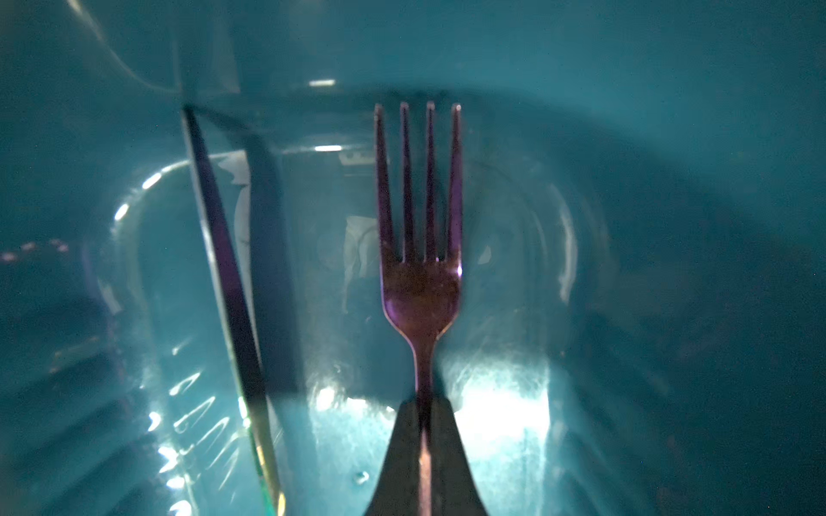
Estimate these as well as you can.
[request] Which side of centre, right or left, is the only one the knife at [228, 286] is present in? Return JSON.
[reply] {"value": "left"}
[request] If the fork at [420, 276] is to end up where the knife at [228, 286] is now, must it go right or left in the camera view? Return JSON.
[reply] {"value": "left"}
